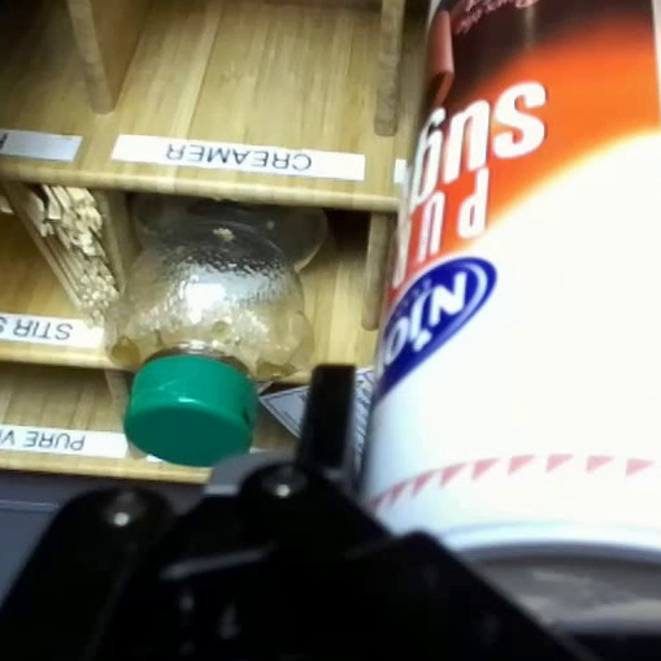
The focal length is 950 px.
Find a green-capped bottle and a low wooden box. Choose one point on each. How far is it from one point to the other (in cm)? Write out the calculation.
Green-capped bottle: at (191, 408), depth ≈ 28.6 cm
Low wooden box: at (98, 165), depth ≈ 31.4 cm
Gap in the image plane ≈ 8.6 cm
Depth gap = 31.4 - 28.6 = 2.8 cm
Distance = √(gap in the image plane² + depth gap²) = √(8.6² + 2.8²) = 9.0 cm
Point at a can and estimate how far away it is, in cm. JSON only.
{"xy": [577, 198], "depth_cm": 16.1}
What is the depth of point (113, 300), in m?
0.348
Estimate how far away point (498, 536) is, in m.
0.122
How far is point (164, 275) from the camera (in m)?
0.307
